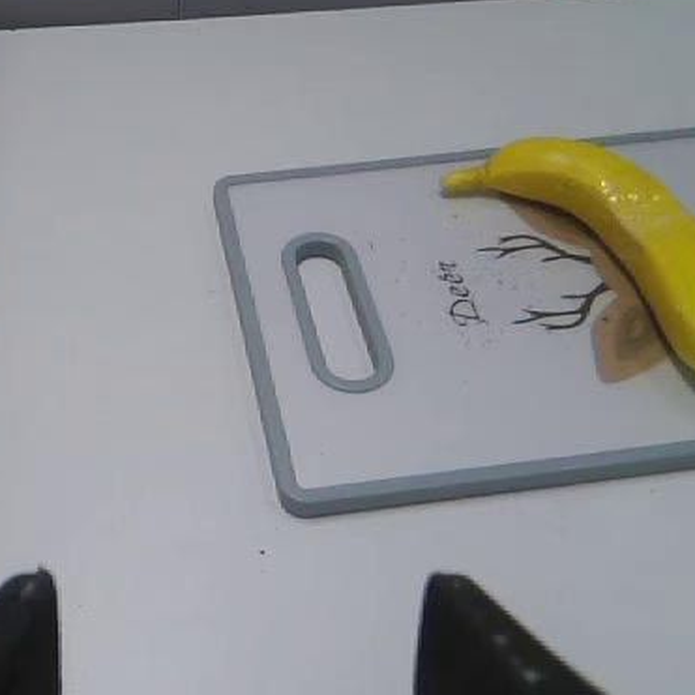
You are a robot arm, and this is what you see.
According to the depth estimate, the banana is 0.46 m from the camera.
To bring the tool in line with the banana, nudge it right.
